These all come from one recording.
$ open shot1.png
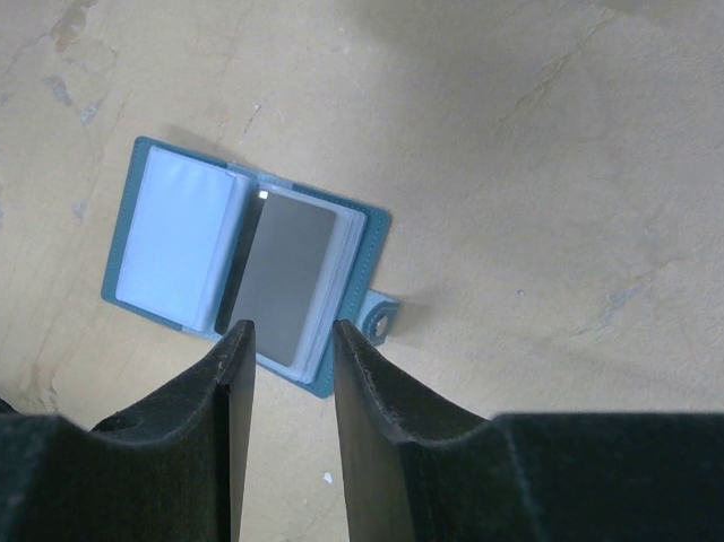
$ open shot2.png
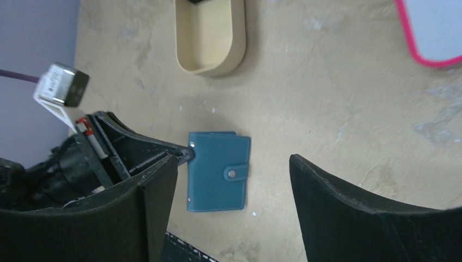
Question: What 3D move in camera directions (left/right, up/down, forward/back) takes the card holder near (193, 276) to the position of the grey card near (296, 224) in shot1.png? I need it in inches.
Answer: right 2.3, up 1.1, back 0.9

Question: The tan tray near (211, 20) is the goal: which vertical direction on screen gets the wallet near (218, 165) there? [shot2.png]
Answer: up

